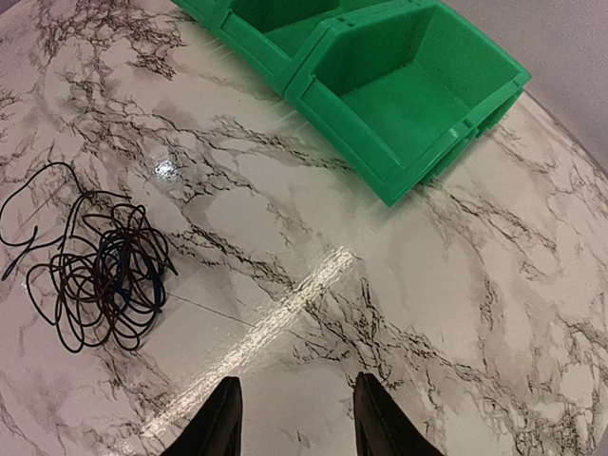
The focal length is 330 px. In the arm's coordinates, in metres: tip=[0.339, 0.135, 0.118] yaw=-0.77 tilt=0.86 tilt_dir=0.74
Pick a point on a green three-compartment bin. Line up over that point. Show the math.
Green three-compartment bin: at (397, 80)
Where the gripper would land: (285, 375)
Error right in the picture ≈ 0.109 m
Error up in the picture ≈ 0.259 m
Picture right, in the arm's axes = (cos(yaw), sin(yaw)) = (cos(-0.77), sin(-0.77)) = (0.718, -0.696)
Picture up, in the arm's axes = (-sin(yaw), cos(yaw)) = (0.696, 0.718)
Move = error right · picture right + error up · picture up = 0.109 · (0.718, -0.696) + 0.259 · (0.696, 0.718) = (0.259, 0.110) m
Goal = tip + move = (0.339, 0.135) + (0.259, 0.110) = (0.598, 0.245) m
Length of the move = √(0.259² + 0.110²) = 0.281 m
Lined up to begin with (within 0.02 m)? 0.281 ≥ 0.02, so no
